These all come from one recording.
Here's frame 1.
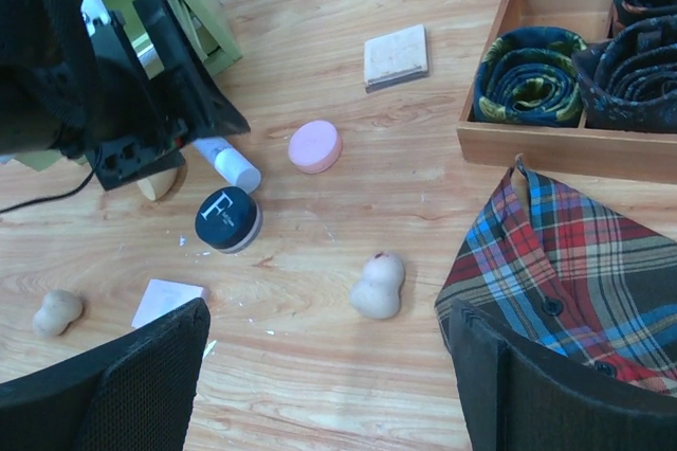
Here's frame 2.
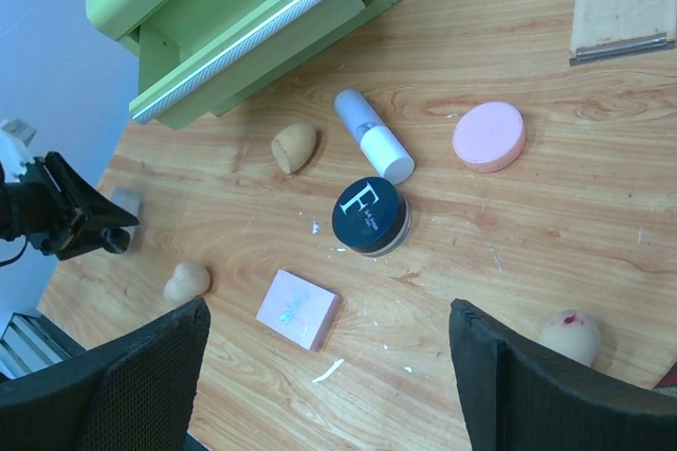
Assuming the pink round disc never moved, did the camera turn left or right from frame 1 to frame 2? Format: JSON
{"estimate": "left"}
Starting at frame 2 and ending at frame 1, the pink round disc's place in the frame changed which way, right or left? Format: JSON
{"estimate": "left"}
